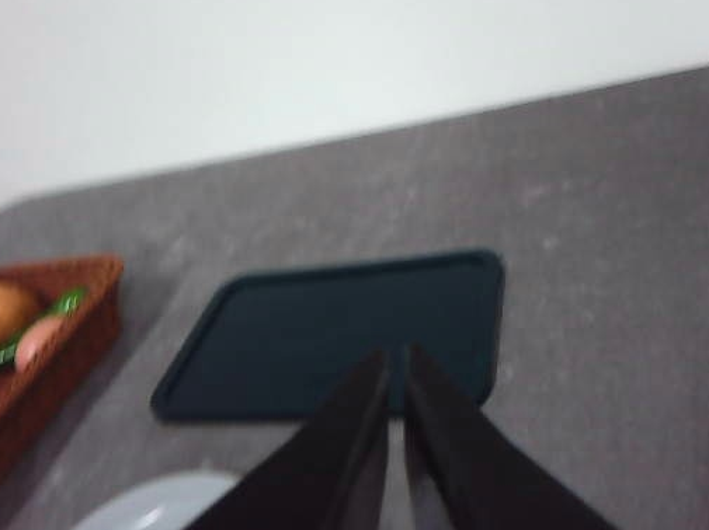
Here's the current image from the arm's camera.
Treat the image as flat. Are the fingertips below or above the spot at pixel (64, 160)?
below
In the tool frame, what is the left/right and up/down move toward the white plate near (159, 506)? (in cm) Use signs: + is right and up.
(-14.9, -24.9)
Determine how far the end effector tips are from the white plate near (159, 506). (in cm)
35.6
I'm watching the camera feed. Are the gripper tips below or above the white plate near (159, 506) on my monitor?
above
